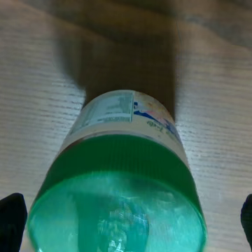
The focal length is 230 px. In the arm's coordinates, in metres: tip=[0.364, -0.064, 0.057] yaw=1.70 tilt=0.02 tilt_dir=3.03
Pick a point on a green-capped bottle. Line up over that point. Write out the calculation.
Green-capped bottle: at (124, 133)
Going straight down, the gripper lands at: (129, 206)
Gap right in the image ≈ -0.002 m
Gap up in the image ≈ 0.033 m
Image right, in the arm's axes = (cos(yaw), sin(yaw)) = (cos(1.70), sin(1.70)) = (-0.129, 0.992)
Image up, in the arm's axes = (-sin(yaw), cos(yaw)) = (-0.992, -0.129)
Move = gap right × image right + gap up × image up = -0.002 × (-0.129, 0.992) + 0.033 × (-0.992, -0.129) = (-0.032, -0.006) m
Goal = tip + move = (0.364, -0.064) + (-0.032, -0.006) = (0.332, -0.070) m
Length of the move = √((-0.032)² + (-0.006)²) = 0.033 m
Already lined up (within 0.02 m)? 0.033 ≥ 0.02, so no
